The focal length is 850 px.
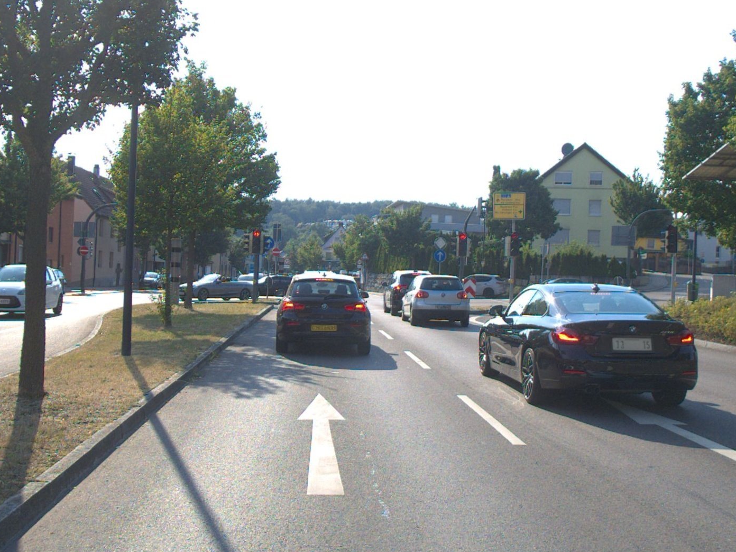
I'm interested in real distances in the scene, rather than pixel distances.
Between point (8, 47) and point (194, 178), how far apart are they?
11385 mm

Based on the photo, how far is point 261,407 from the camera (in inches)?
368

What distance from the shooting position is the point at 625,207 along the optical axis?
7270cm

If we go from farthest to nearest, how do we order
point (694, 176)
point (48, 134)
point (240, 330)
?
point (694, 176), point (240, 330), point (48, 134)

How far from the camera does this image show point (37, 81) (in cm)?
732

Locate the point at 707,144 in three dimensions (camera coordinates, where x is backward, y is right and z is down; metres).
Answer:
(-27.26, 10.65, -3.96)

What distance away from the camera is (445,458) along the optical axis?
23.4 feet

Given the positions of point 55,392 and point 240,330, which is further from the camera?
point 240,330

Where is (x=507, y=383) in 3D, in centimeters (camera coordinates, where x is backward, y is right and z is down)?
(-1203, 194, 142)

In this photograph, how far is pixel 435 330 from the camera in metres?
23.0

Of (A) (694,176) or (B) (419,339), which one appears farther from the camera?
(A) (694,176)

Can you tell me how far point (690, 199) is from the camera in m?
26.3

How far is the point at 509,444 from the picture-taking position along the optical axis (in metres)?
7.68

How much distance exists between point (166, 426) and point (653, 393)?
5359 millimetres

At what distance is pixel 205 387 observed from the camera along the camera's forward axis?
36.3 ft

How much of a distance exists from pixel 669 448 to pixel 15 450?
5490mm

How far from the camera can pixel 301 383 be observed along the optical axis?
11538 millimetres

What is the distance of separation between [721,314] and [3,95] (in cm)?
1947

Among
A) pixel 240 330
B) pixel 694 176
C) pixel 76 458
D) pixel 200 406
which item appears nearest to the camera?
pixel 76 458

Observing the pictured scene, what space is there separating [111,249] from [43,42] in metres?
72.6

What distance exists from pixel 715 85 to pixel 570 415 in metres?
20.7

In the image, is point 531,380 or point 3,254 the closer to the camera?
point 531,380

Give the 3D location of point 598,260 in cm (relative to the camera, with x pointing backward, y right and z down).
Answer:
(-7035, 1878, -123)
